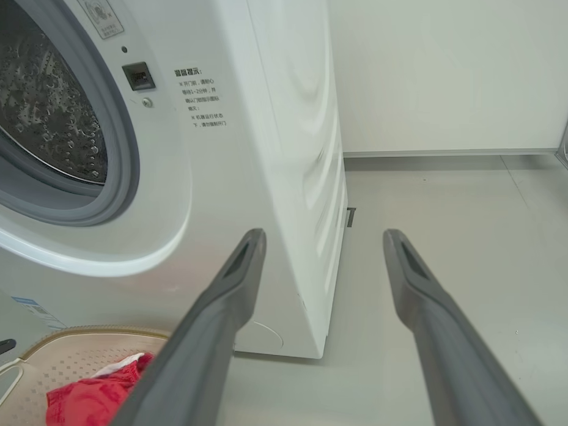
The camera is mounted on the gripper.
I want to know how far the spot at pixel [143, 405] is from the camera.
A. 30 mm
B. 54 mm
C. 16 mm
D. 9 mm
B
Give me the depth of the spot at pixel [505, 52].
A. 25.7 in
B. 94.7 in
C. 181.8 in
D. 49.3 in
A
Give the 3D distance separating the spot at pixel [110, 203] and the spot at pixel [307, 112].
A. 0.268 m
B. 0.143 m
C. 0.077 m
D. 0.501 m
A
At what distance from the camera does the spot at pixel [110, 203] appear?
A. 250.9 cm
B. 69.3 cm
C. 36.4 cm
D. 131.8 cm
C
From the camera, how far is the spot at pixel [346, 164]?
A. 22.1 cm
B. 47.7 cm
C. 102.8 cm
C
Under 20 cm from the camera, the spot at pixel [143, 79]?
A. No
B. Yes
A
